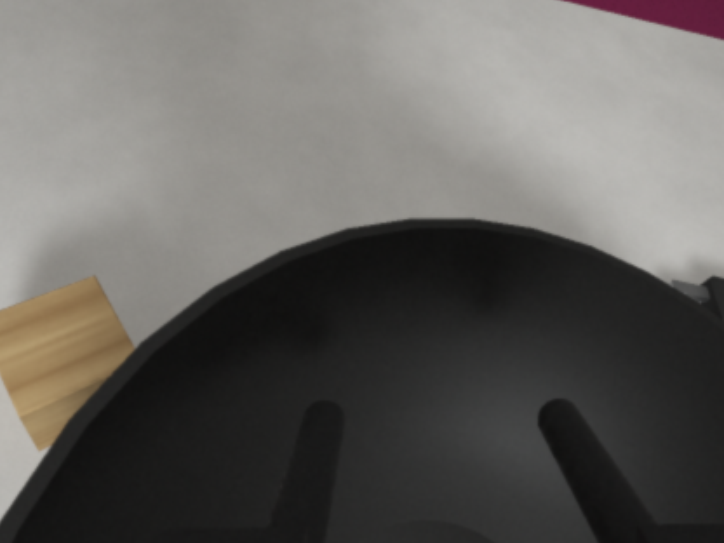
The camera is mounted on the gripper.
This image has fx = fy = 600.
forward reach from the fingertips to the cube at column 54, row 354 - 2 cm
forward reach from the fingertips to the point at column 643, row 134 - 22 cm
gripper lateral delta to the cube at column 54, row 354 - left by 9 cm
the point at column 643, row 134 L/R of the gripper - right
